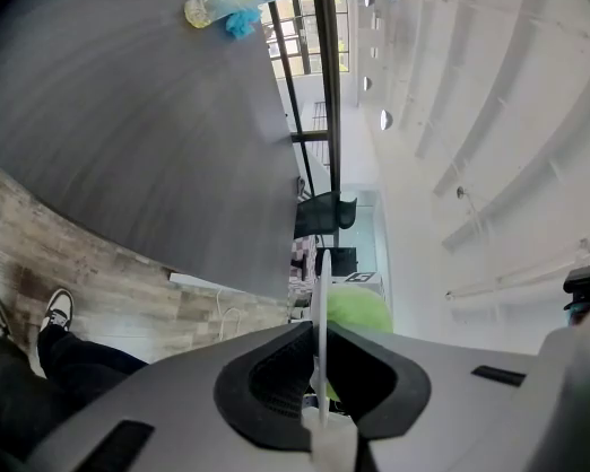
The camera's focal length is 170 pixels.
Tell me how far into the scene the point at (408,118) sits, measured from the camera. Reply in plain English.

In this image, the depth of the point at (408,118) is roughly 3.83 m.

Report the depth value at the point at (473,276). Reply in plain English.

From the lens, the point at (473,276) is about 2.01 m away.

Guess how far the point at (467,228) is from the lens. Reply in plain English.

Relative to the camera, the point at (467,228) sits at a depth of 2.19 m.

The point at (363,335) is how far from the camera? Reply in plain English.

The range from the camera to the point at (363,335) is 0.08 m.

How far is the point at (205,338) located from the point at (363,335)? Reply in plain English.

The estimated distance from the point at (363,335) to the point at (205,338) is 1.43 m.

